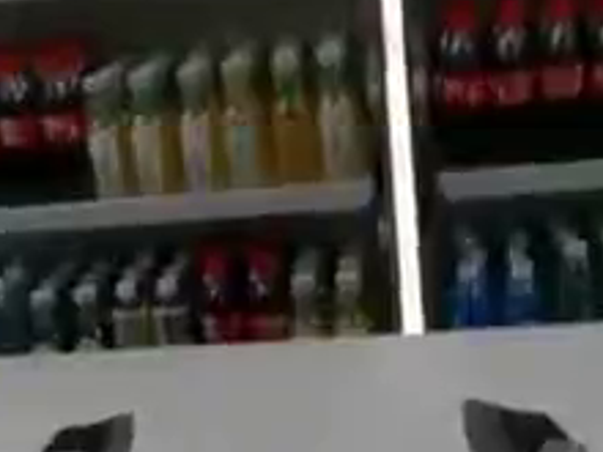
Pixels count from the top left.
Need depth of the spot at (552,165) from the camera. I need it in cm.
130.5 cm
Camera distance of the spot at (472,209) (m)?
1.556 m
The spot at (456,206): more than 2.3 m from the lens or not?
Nope
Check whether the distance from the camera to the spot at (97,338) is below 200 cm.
Yep
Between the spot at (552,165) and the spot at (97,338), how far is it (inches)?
29.8 in
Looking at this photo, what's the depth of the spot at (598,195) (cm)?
152.5 cm
